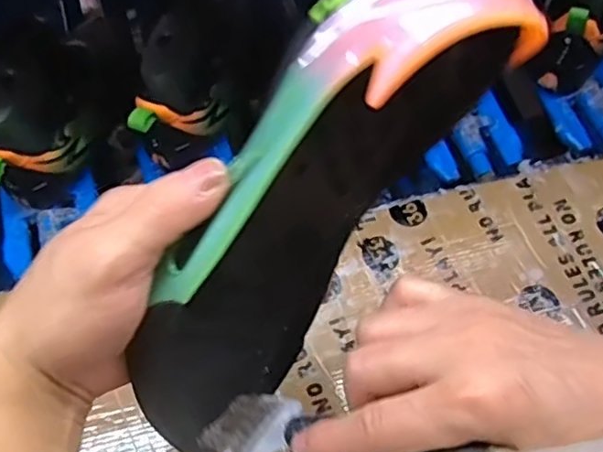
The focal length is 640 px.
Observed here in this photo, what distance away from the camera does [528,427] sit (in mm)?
238

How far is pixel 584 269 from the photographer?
567 millimetres

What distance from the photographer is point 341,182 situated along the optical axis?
29.1 cm

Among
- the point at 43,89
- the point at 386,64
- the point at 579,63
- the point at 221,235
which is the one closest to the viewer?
the point at 386,64

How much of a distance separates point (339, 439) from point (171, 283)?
0.097 meters

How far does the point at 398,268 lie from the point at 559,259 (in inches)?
5.56

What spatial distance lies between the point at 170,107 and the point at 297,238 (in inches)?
12.32

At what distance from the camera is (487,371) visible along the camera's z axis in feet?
0.797

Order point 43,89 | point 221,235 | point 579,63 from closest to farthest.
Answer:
point 221,235 < point 43,89 < point 579,63

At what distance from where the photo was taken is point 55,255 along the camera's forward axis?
0.252 meters

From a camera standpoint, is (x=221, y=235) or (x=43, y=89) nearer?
(x=221, y=235)

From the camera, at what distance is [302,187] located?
0.914ft

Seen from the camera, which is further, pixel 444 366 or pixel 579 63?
pixel 579 63

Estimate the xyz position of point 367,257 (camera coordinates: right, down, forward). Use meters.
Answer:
(0.057, 0.030, 0.560)

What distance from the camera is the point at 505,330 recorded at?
26.3 cm

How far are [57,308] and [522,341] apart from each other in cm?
18.7

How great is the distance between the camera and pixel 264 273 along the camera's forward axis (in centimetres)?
29.8

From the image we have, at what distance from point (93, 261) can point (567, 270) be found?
0.450 meters

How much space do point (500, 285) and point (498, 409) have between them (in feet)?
1.090

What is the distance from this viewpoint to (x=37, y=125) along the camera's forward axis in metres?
0.549

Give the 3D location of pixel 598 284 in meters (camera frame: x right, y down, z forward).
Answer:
(0.253, 0.053, 0.561)

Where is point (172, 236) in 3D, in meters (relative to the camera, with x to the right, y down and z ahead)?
(-0.051, 0.005, 0.249)
